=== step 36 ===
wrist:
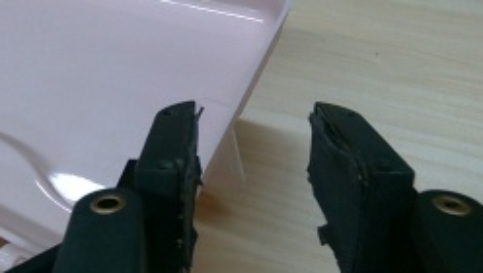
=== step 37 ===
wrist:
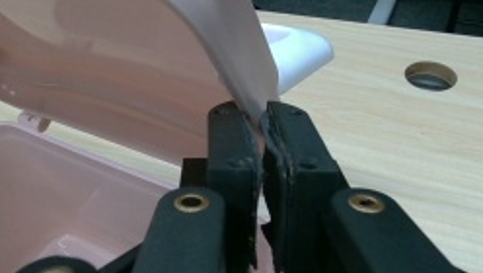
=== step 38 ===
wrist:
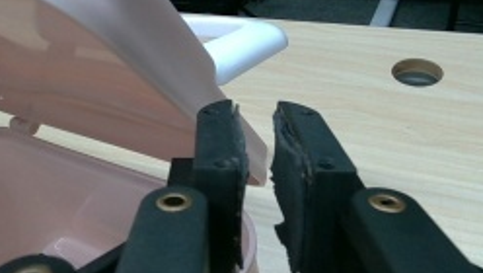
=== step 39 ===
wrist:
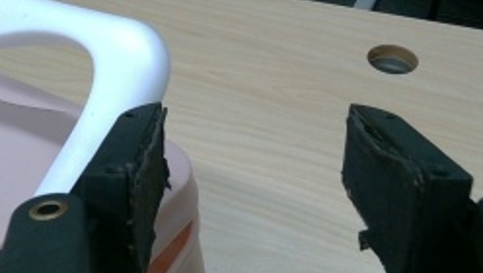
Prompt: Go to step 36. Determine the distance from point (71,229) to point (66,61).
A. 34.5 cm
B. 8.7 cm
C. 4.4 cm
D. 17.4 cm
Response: D

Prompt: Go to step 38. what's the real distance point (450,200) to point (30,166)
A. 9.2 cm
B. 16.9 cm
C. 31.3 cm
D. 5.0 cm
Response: C

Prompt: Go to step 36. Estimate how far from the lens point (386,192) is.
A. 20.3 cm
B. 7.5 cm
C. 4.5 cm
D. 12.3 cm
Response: B

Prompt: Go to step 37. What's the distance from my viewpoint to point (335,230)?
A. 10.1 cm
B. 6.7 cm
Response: B

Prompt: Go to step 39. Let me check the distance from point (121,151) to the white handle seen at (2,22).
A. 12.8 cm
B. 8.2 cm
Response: A

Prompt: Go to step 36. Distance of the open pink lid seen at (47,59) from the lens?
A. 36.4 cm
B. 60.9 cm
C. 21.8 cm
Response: C

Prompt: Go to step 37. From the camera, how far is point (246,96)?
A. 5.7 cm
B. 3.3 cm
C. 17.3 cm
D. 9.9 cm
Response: D

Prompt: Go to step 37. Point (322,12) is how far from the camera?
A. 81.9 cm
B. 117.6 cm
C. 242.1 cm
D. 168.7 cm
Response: D

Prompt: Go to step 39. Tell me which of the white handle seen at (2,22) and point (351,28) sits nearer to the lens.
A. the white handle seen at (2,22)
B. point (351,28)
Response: A

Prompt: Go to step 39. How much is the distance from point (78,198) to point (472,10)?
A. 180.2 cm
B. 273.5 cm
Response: A

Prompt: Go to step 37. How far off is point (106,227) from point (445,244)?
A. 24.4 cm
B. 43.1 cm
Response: A

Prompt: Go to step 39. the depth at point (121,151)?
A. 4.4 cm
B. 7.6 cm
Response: B

